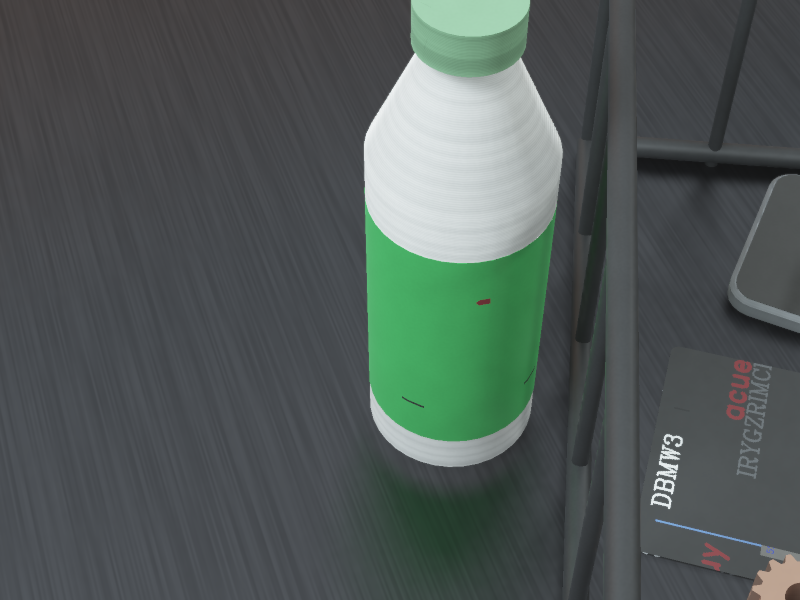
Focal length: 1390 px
est. distance the bottle @ (459,235) to point (89,428): 7 in
est. distance point (572,501) to point (751,454): 3 in
est. distance point (667,530) to point (193,358): 7 in
est. distance point (730,73) to point (394,357): 7 in
